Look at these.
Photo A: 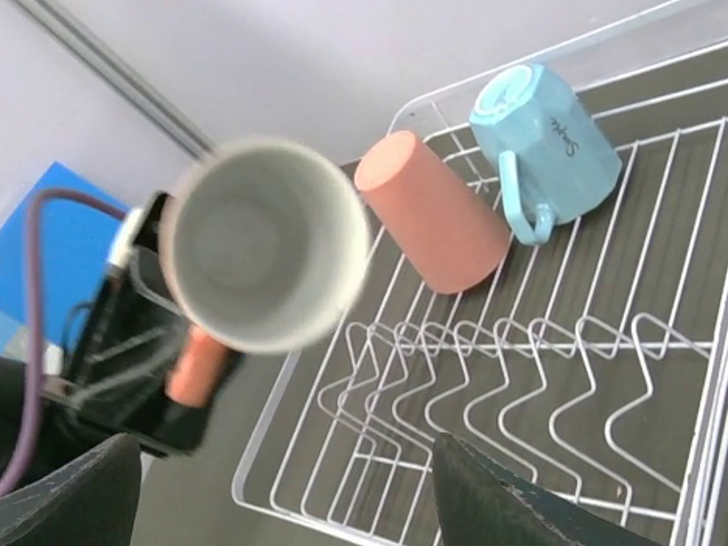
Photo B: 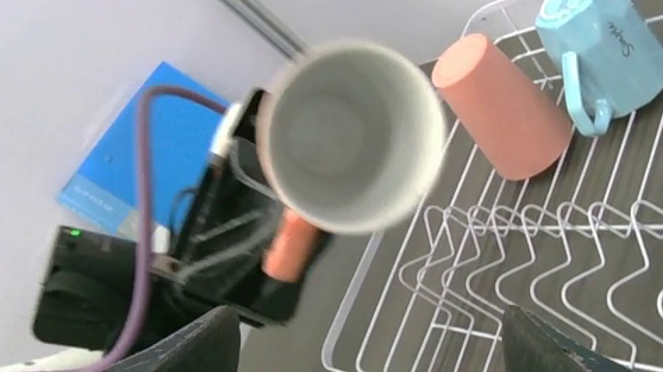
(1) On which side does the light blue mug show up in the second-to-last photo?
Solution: right
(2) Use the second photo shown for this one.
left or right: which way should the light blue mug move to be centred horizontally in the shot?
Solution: left
